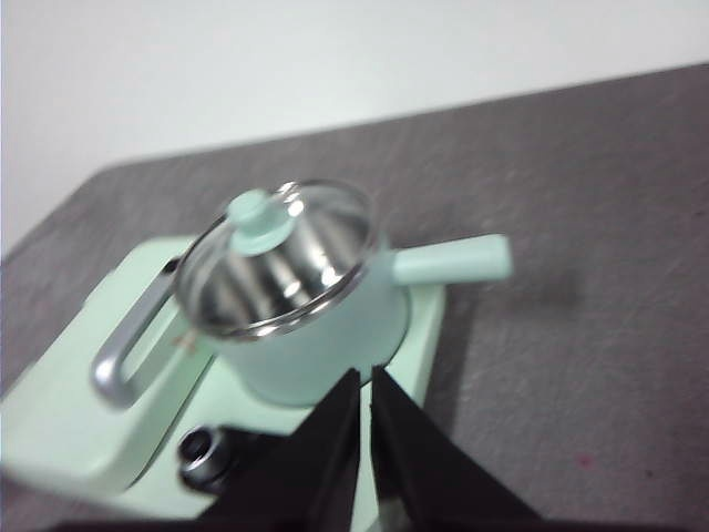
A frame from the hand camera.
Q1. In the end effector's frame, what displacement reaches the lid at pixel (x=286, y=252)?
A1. 5.3 cm to the left, 4.4 cm down, 21.8 cm forward

